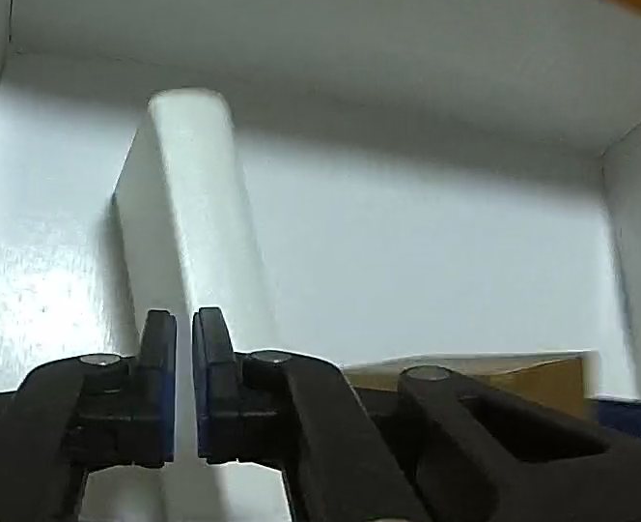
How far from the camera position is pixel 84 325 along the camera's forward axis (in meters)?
0.222

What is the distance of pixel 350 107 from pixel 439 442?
23.5cm

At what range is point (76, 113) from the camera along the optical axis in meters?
0.251

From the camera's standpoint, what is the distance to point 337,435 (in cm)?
8.7

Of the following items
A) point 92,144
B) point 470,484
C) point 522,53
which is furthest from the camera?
point 522,53

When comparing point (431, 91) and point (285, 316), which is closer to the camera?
point (285, 316)

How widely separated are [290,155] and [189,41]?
0.060 m

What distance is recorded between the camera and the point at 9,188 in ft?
0.749

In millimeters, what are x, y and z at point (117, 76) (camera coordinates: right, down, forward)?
(-77, -70, 262)

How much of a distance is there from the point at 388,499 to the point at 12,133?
0.702 feet

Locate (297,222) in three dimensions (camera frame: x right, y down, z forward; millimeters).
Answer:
(-9, -15, 276)

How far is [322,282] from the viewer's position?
0.271 metres

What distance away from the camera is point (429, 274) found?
293mm

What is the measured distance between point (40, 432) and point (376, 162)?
0.772 feet

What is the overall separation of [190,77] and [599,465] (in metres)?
0.237

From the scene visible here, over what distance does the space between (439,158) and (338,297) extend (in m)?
0.087

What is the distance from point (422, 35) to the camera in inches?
10.52

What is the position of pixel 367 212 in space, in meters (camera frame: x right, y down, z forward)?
(0.019, -0.019, 0.291)

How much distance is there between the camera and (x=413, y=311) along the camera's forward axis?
0.930 ft

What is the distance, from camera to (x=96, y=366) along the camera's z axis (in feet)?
0.357

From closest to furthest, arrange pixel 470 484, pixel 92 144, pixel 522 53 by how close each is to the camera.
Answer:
1. pixel 470 484
2. pixel 92 144
3. pixel 522 53

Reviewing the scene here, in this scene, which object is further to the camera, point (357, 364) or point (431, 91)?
point (431, 91)

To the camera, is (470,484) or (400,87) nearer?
(470,484)
